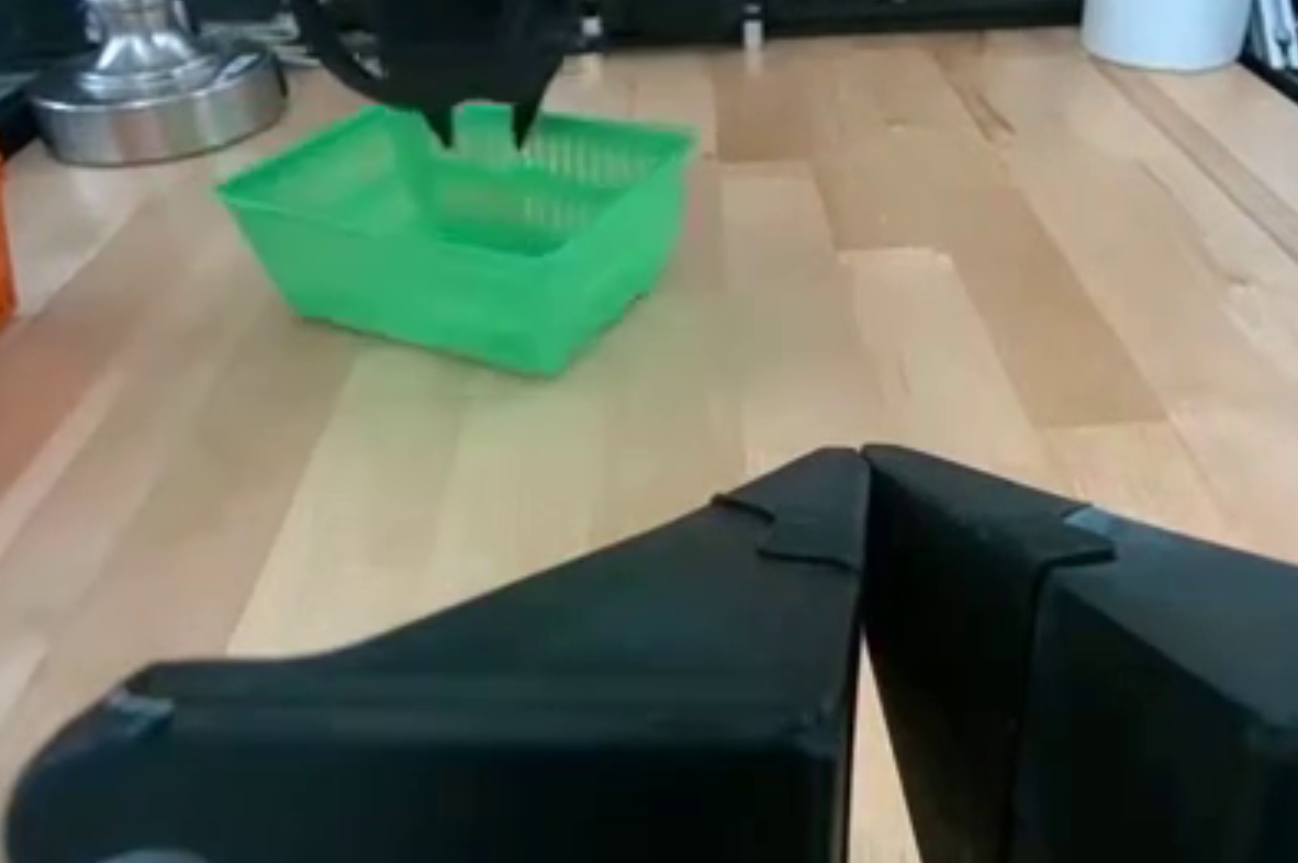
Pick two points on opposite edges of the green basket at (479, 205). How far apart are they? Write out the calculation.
Actual size ≈ 16.8 cm
Edges: (224, 202), (668, 260)
Size in pixels = sqrt((668 - 224)^2 + (260 - 202)^2) = 448 px
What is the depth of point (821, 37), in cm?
76.1
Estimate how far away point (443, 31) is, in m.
0.313
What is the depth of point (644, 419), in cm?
36.8
